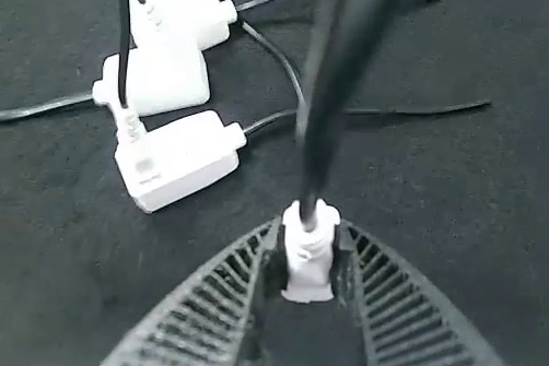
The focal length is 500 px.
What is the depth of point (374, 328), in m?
0.094
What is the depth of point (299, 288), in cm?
12.8
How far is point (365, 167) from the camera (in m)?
0.241
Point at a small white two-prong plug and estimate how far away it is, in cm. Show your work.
Location: (307, 258)
Edges: (285, 250), (332, 251)
Apparent size = sqrt((332 - 285)^2 + (251 - 250)^2) = 47 px
Actual size: about 1.2 cm
Depth = focal length * actual size / apparent size = 500 * 1.2 / 47 = 12.8 cm
